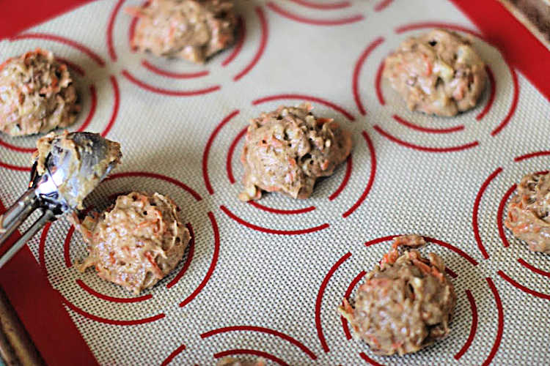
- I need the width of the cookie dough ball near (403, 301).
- about 41 mm
